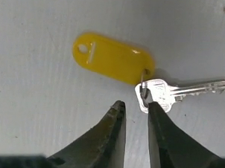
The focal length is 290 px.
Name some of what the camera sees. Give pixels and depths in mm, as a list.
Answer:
- keys [182, 91]: 166 mm

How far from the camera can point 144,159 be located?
0.194m

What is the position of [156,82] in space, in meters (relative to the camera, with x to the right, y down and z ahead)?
(0.025, -0.001, 0.166)

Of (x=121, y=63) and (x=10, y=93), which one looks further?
(x=10, y=93)

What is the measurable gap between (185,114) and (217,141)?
0.090 feet

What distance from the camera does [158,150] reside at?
87 millimetres

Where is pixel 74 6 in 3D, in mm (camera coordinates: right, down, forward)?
(-21, -43, 161)

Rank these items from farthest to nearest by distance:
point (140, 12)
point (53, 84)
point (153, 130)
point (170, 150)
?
point (53, 84), point (140, 12), point (153, 130), point (170, 150)

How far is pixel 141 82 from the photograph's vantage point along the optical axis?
16.9cm

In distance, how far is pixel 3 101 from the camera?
0.199 m

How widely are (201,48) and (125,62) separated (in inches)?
1.70

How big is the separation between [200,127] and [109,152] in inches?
4.16

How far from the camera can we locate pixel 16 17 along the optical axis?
172 millimetres

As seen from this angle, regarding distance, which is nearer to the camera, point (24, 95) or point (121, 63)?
point (121, 63)

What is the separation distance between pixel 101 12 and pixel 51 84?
0.188 feet

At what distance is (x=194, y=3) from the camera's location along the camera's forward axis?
0.477 feet

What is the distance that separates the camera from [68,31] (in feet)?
0.551

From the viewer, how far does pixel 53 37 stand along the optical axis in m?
0.172
